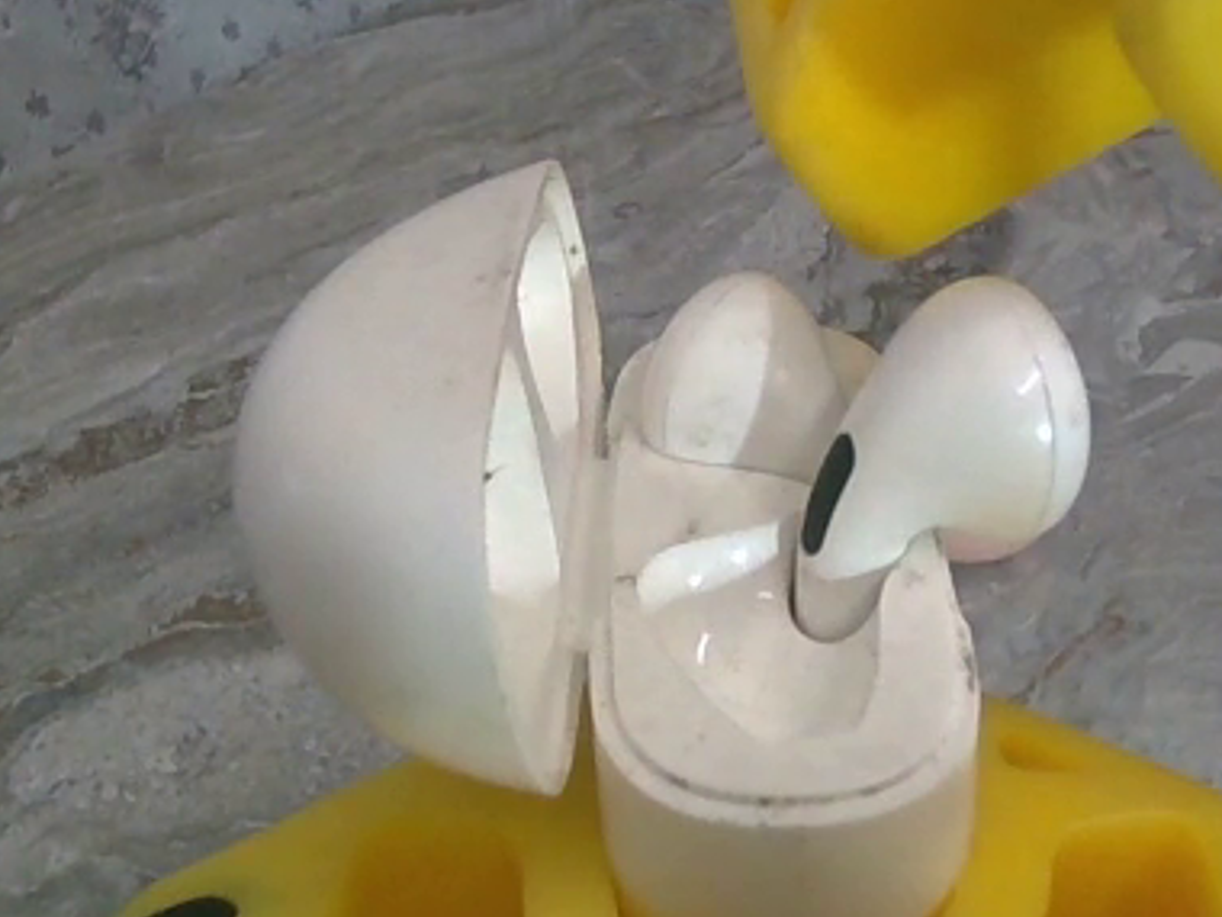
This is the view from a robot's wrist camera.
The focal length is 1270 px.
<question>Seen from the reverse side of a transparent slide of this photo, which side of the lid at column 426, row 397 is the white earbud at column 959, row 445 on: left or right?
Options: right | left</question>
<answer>left</answer>
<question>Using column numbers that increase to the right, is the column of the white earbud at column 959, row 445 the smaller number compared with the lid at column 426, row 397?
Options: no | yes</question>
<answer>no</answer>
